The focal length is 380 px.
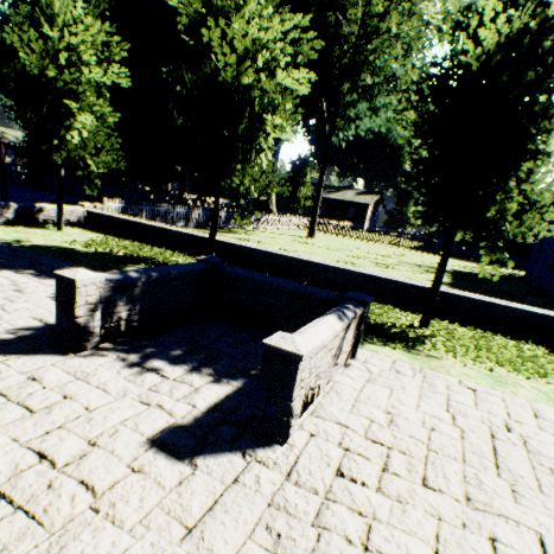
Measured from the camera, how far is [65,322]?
4968 mm

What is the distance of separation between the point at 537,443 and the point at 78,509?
17.5 ft

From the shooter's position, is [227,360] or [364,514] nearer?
[364,514]

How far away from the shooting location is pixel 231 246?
45.1 feet

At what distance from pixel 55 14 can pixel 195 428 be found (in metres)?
15.4

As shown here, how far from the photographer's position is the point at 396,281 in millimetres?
11516

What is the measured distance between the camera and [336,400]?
5005 millimetres

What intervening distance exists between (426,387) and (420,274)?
15.5m

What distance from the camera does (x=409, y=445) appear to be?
4243 millimetres

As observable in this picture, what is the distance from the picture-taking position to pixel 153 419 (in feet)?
12.6

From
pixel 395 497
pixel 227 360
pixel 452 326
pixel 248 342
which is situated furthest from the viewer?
pixel 452 326

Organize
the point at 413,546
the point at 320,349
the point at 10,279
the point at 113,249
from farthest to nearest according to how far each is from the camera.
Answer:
the point at 113,249
the point at 10,279
the point at 320,349
the point at 413,546

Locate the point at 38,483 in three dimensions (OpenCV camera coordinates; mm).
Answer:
(-1881, 1634, 2764)

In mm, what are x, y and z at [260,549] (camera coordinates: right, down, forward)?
(-120, 1980, 2548)

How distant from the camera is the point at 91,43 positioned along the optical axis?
46.3 ft

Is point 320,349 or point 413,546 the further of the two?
point 320,349

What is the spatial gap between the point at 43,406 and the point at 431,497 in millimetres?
3966

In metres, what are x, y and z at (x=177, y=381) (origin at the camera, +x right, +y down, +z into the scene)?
(-1.29, 1.37, 4.75)

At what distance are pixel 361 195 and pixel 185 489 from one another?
6408 cm

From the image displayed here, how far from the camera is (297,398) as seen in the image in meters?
3.84

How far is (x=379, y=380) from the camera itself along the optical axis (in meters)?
5.92

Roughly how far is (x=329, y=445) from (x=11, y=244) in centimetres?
1106

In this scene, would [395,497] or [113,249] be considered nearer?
[395,497]
